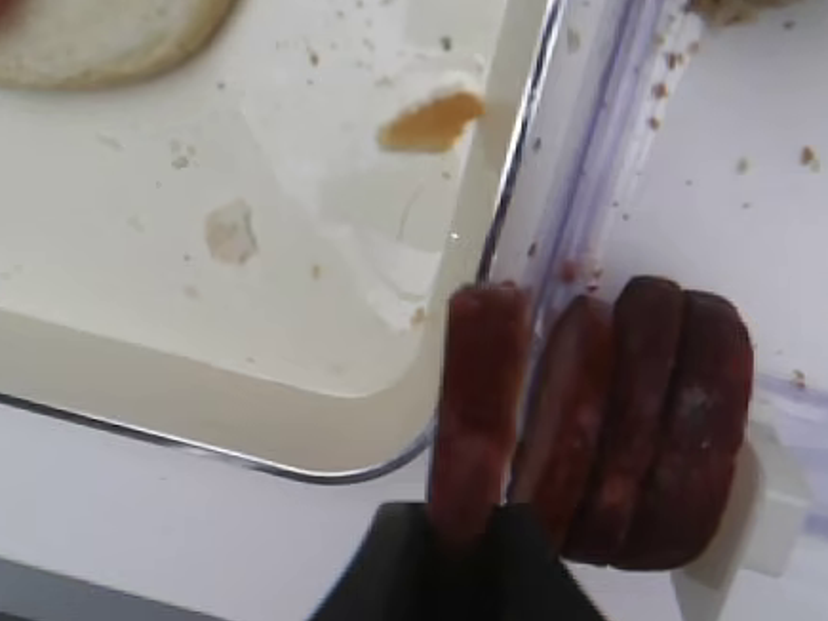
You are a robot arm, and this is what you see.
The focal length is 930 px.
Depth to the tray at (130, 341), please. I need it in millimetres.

223 mm.

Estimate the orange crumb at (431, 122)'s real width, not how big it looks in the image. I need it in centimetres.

1.2 cm.

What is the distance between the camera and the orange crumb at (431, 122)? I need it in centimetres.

20.0 cm.

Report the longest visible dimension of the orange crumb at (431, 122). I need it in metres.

0.024 m.

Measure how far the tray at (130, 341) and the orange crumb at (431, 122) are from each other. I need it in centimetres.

9.0 cm.

